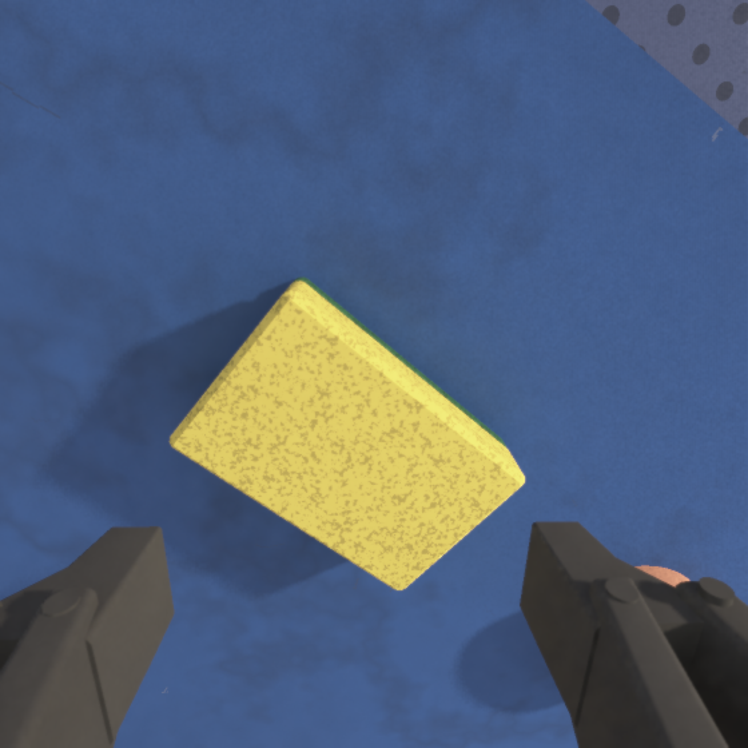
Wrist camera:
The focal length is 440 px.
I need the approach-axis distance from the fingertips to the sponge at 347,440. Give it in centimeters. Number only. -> 3.6
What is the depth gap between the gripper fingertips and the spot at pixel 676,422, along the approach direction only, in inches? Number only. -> 2.3
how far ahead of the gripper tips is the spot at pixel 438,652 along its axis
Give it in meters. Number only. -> 0.066
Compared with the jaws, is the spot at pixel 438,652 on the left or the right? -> right
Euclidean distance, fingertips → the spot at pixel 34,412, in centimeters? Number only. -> 11.9
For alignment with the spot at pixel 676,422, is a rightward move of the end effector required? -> Yes.
